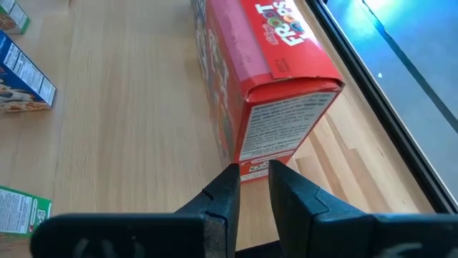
gripper to the red box @ (x=265, y=85) move?? left right up down fwd back
I need it in millimetres.
1 mm right, 41 mm up, 10 mm back.

